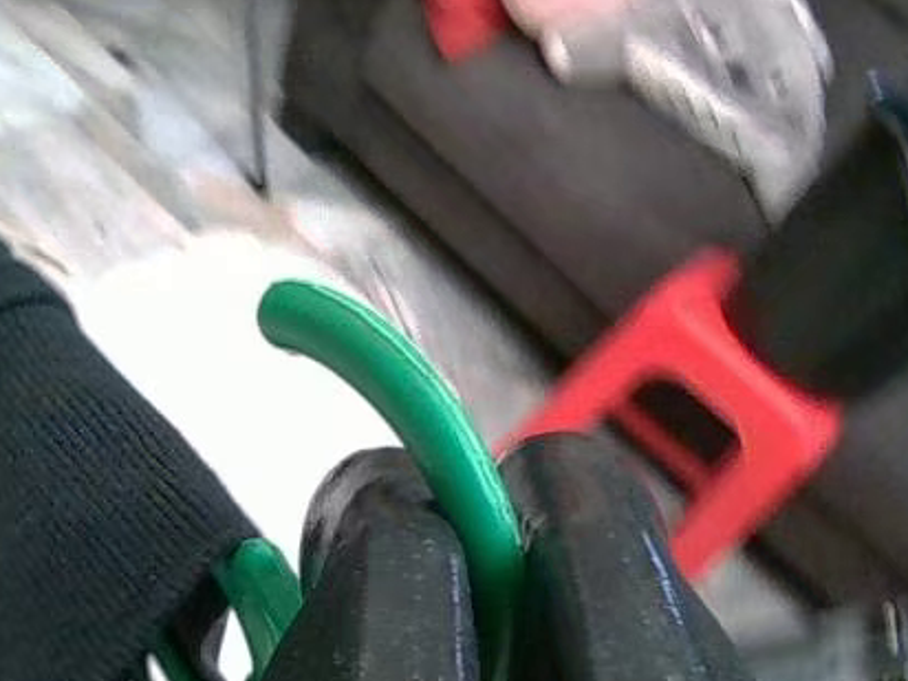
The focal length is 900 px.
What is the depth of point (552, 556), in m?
0.07
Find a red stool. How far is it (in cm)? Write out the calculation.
Pixel: (675, 338)
Edges: (610, 330), (781, 502)
Size in the image = sqrt((781 - 610)**2 + (502 - 330)**2) = 243 px
Physical size ~ 28.9 cm
Depth = focal length * physical size / size in the image = 900 * 28.9 / 243 = 107.0 cm
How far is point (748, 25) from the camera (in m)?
1.29
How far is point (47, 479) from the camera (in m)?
0.11
